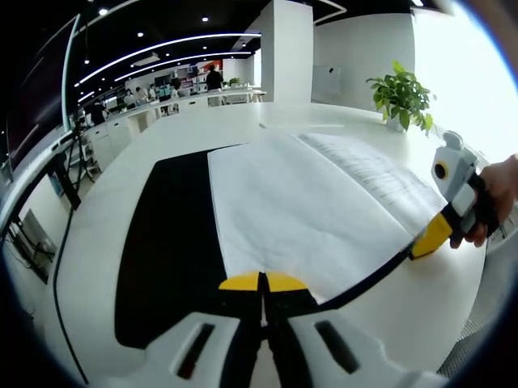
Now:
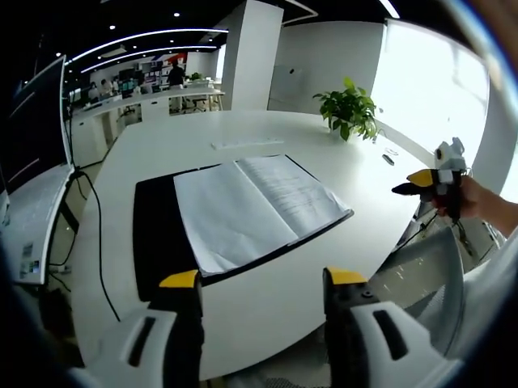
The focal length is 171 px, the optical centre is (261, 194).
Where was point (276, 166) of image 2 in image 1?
[347, 143]
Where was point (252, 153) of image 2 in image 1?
[312, 132]
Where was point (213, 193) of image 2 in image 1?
[268, 170]
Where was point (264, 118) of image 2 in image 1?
[314, 107]
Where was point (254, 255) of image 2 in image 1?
[356, 272]
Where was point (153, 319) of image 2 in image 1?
on the gripper
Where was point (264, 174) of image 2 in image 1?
[338, 150]
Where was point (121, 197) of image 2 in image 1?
[133, 179]
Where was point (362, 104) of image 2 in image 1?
[417, 89]
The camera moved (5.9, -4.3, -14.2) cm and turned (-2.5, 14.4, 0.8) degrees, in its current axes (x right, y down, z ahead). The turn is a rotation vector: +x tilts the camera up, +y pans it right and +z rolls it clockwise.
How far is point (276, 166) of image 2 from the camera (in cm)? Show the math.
In image 1: (347, 143)
Lens distortion: too large to triangulate
Depth by eye ~ 50.1 cm
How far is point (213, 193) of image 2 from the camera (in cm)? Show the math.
In image 1: (268, 170)
Lens distortion: small
With the camera's turn undone = (268, 170) rotated by (2.5, -14.4, -0.8) degrees = (224, 162)
Disparity in y = 162 - 193 = -31 px
Pixels from centre = 162 - 194 = -32 px
Depth = (focal length * move down - pixels from centre * move ahead) / disparity = (171 * (-4.3) - (-32) * (-14.2)) / (-31) = (-735.3 - 454.4) / (-31) = -1189.7 / (-31) = 38.4 cm
